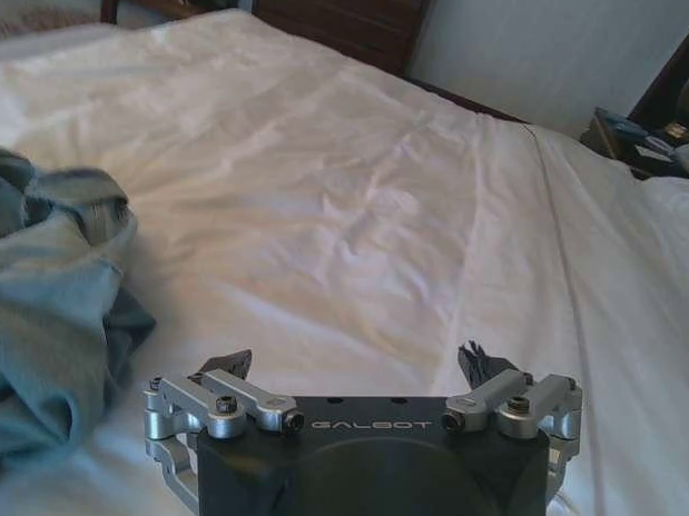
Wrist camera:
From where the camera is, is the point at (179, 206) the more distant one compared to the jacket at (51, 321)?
yes

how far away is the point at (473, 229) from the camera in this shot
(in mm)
888

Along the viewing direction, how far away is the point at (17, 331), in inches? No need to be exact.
15

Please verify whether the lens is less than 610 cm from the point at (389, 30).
yes

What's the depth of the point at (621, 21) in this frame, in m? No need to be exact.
2.83

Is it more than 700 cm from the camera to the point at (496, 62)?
no

